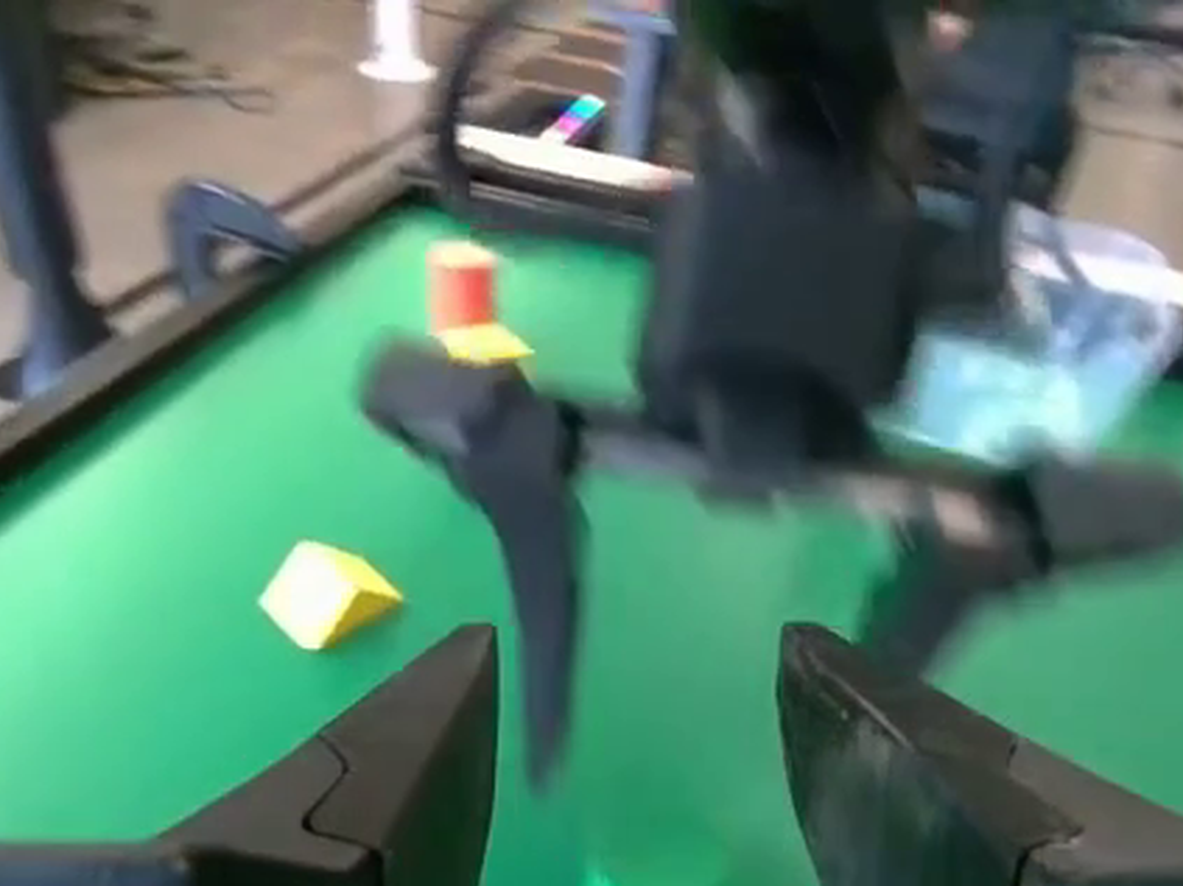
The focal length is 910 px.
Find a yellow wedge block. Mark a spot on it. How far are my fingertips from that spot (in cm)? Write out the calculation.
Where the fingertips would meet: pixel (649, 669), depth: about 11.0 cm
Yellow wedge block: pixel (325, 599), depth: about 32.5 cm
Forward = object depth - fingertip depth = 32.5 - 11.0 = 21.5 cm
Right of the fingertips: about -9.6 cm
Down from the fingertips: about 1.3 cm
Distance = sqrt(forward^2 + right^2 + down^2) = sqrt(21.5^2 + (-9.6)^2 + 1.3^2) = 23.6 cm
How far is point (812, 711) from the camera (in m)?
0.09
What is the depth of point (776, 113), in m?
0.19
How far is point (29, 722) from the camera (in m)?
0.29
